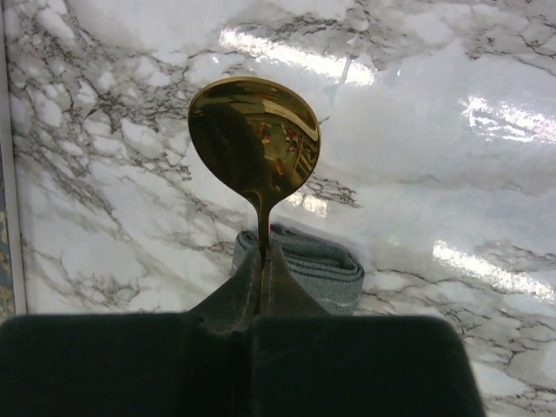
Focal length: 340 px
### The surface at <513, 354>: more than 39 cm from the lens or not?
Nope.

